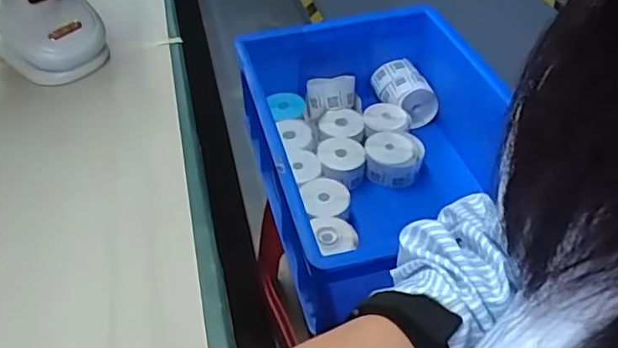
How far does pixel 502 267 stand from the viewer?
12.84 inches

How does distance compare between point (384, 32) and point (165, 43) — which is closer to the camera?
point (165, 43)

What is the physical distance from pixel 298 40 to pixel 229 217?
660 millimetres

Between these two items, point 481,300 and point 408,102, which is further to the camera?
point 408,102

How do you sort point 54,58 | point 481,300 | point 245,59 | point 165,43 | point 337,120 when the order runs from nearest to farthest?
point 481,300
point 54,58
point 165,43
point 245,59
point 337,120

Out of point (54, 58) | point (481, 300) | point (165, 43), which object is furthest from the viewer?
point (165, 43)

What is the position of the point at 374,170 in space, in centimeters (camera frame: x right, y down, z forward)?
(8.8, -0.6, 76.6)

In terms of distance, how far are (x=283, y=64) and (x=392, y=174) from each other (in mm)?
228

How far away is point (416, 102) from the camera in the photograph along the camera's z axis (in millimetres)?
828

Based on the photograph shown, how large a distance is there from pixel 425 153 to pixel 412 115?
88 millimetres

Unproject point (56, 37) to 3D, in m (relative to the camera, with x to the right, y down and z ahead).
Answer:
(-0.231, -0.126, 0.481)

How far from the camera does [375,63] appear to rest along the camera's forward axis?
0.860 metres

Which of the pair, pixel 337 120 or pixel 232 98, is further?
pixel 232 98

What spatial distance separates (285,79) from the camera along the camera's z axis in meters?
0.834

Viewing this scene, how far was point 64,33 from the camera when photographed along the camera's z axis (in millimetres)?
487

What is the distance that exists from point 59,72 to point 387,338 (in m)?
0.378

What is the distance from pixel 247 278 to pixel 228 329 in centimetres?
102.7

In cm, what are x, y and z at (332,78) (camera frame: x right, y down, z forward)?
(3.5, -14.7, 84.6)

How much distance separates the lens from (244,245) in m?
1.355

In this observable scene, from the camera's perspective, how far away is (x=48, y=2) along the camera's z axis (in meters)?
0.489

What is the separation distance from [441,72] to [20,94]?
1.938 feet

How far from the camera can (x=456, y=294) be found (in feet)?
1.050

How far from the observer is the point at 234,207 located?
4.443ft
